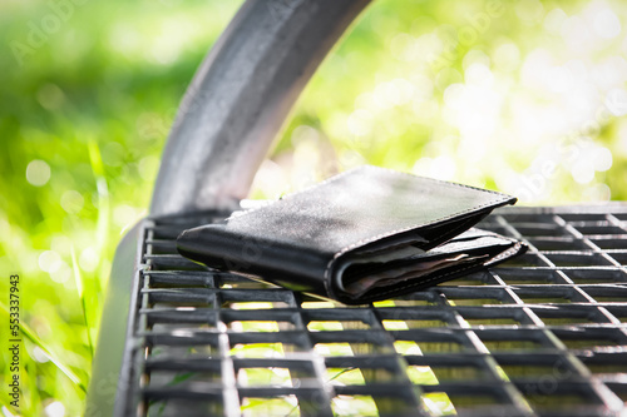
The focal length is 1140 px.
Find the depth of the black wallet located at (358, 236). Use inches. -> 17.0 inches or so.
